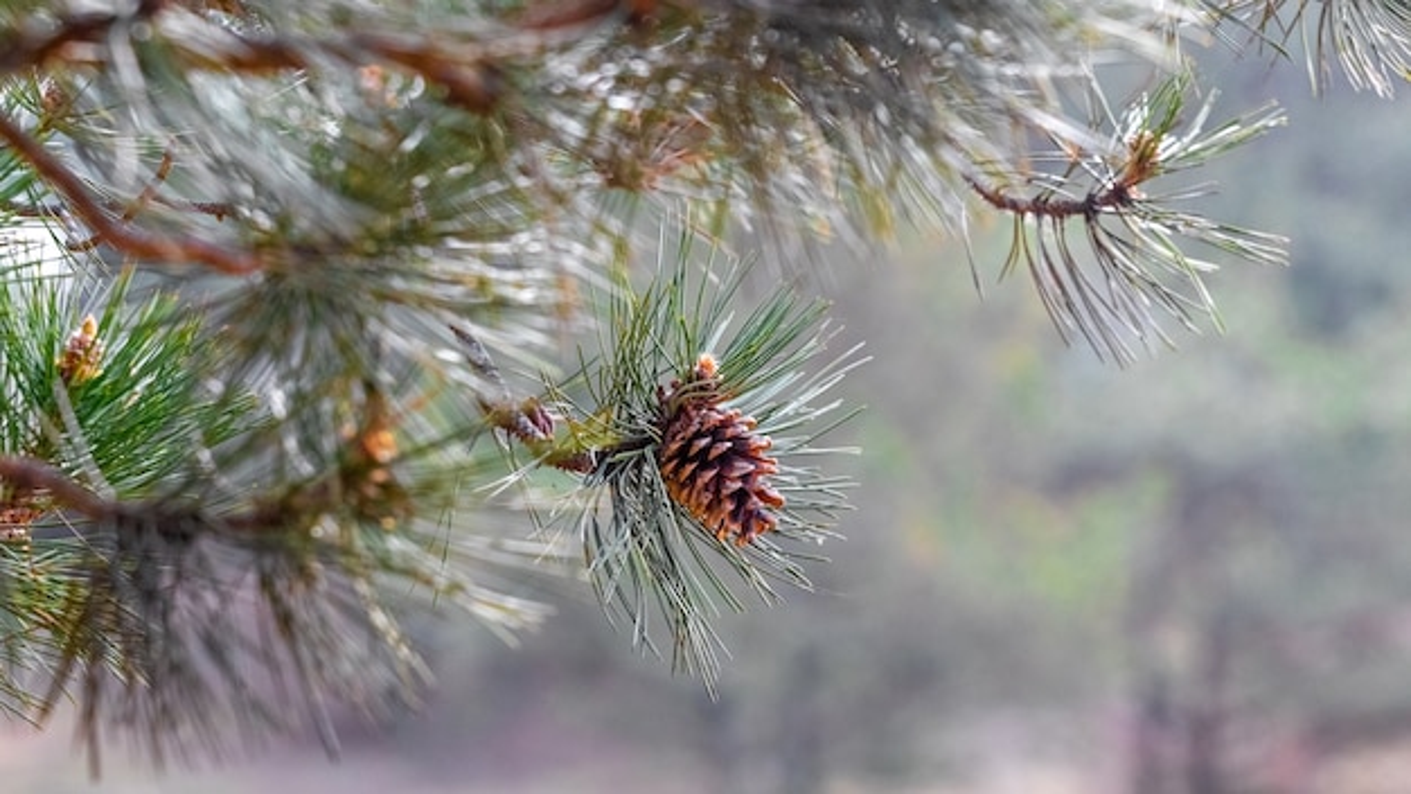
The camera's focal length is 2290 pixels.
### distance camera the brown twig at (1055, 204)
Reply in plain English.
Roughly 28.6 inches from the viewpoint.

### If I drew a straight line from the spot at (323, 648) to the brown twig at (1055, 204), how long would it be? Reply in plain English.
approx 11.4 inches

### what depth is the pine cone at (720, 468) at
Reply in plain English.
26.7 inches, roughly.

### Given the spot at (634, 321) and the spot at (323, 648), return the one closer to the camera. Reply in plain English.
The spot at (323, 648), I think.

